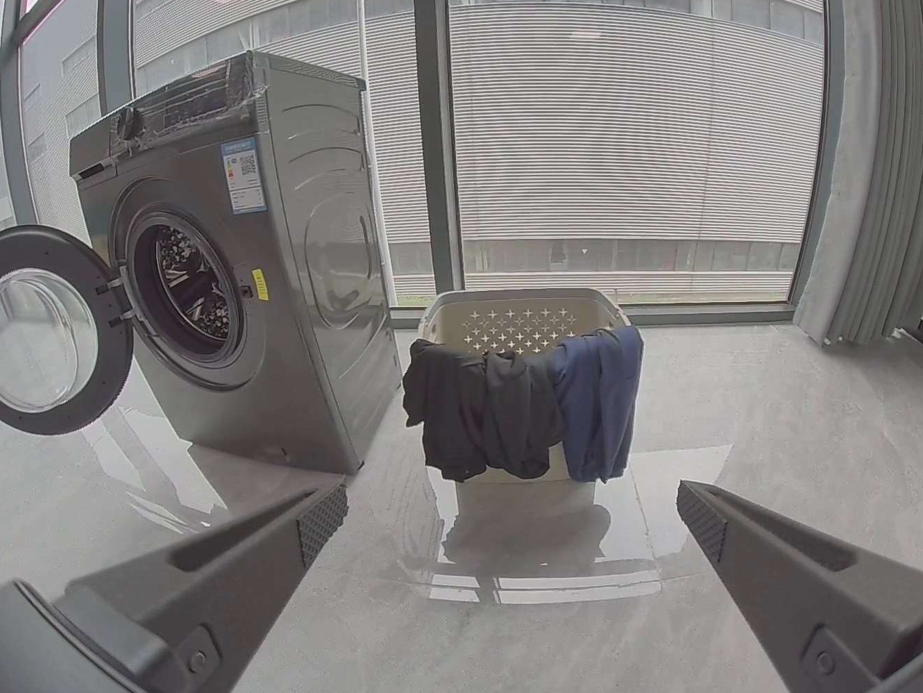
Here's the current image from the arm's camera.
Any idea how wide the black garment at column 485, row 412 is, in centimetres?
Approximately 26.9 cm
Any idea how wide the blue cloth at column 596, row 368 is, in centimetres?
Approximately 12.2 cm
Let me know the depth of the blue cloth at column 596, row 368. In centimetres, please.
Approximately 55.2 cm
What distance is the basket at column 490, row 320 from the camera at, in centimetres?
Approximately 81.4 cm
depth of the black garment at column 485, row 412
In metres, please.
Approximately 0.565 m
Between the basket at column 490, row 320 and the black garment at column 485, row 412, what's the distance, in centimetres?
Approximately 28.4 cm
